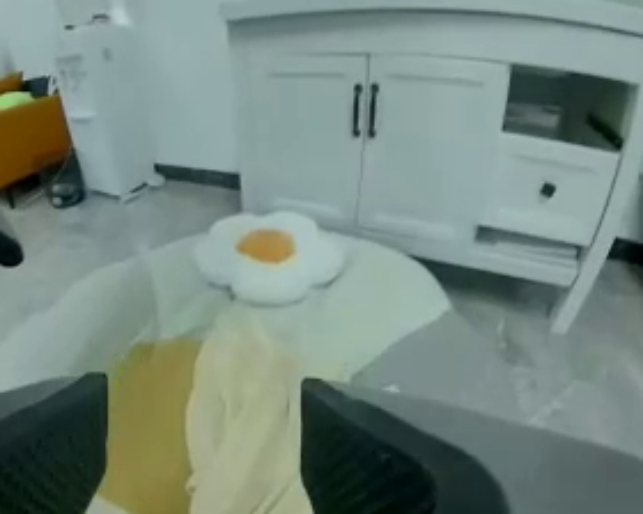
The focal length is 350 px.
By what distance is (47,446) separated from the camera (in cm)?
5.4

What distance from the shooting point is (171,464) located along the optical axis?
0.401 meters

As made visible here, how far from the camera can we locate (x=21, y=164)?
130.3 cm

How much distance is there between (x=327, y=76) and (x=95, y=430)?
81.7 cm

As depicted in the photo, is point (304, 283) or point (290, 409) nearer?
point (290, 409)

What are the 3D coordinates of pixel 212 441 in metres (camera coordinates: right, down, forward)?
(-0.127, 0.243, 0.414)

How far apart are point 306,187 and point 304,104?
22.4cm

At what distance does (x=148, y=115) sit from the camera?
148.6 cm

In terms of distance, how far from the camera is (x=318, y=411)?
0.315ft

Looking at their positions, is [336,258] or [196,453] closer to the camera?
[196,453]

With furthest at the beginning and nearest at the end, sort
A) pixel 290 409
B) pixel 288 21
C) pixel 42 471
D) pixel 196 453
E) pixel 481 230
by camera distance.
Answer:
pixel 481 230 → pixel 288 21 → pixel 290 409 → pixel 196 453 → pixel 42 471

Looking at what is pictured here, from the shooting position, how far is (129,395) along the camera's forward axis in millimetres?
478

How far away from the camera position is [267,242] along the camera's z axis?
30.62 inches

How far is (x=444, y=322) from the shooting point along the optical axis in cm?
66.4

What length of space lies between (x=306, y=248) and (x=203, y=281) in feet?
0.779

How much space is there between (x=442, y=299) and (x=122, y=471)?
61.4cm

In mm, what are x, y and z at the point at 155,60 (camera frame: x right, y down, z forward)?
(-723, -915, 1312)

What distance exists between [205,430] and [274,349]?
0.728 feet

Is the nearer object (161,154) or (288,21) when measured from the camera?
(288,21)

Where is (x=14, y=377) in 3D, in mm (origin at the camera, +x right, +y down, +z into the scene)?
(-497, 230, 429)

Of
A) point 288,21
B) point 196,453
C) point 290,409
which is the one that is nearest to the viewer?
point 196,453

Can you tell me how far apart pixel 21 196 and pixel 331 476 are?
85.18 inches

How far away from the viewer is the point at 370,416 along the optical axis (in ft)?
0.266
